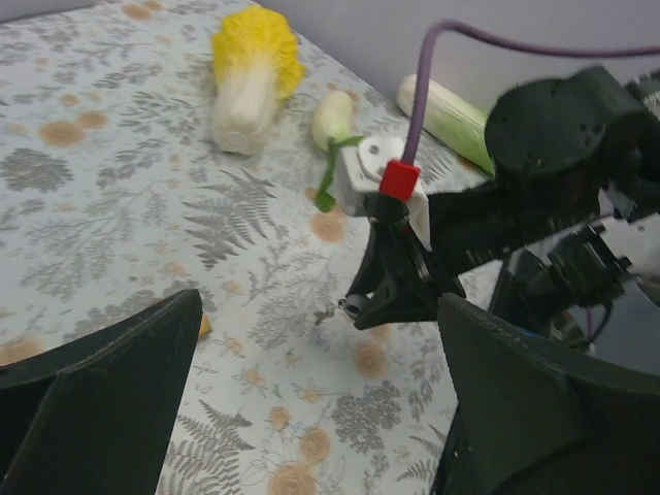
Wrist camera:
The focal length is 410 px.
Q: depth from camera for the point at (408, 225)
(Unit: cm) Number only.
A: 27.1
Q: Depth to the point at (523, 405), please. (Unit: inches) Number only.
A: 3.4
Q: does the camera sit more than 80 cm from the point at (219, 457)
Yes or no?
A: No
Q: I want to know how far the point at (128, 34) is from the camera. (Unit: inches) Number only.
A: 22.5
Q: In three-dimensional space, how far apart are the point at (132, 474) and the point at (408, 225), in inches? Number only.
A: 8.4
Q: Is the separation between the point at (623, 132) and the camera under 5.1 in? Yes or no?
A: No
